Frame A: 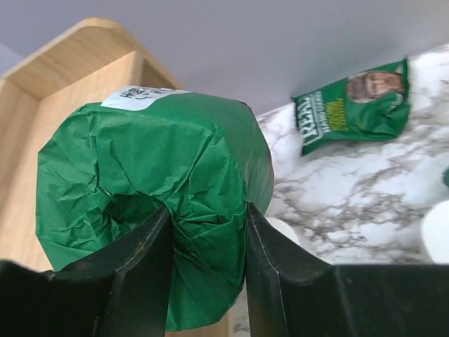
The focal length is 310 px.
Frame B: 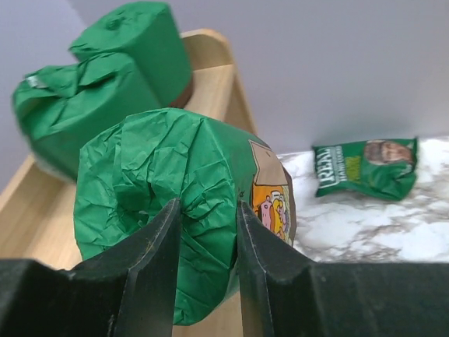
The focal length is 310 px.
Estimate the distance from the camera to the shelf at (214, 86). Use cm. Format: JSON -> {"estimate_cm": 40.7}
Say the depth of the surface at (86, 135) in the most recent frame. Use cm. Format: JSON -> {"estimate_cm": 25.4}
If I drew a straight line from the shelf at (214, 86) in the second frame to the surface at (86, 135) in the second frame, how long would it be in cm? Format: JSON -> {"estimate_cm": 20.1}
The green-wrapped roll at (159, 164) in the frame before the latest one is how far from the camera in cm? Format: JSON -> {"estimate_cm": 12.9}
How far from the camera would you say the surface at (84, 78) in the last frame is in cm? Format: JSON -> {"estimate_cm": 26.5}
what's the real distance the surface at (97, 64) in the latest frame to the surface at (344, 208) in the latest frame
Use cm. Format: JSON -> {"estimate_cm": 61.2}
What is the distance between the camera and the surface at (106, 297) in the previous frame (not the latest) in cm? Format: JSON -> {"estimate_cm": 5.3}
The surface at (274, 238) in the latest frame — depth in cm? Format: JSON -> {"estimate_cm": 9.5}
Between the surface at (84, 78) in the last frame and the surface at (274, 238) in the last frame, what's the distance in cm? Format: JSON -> {"estimate_cm": 24.1}
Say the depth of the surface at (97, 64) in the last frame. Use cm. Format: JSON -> {"estimate_cm": 27.4}
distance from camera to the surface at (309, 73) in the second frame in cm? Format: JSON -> {"estimate_cm": 65.5}
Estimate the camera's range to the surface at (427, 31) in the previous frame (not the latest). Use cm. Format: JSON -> {"estimate_cm": 59.4}
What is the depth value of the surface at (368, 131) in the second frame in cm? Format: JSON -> {"estimate_cm": 76.6}
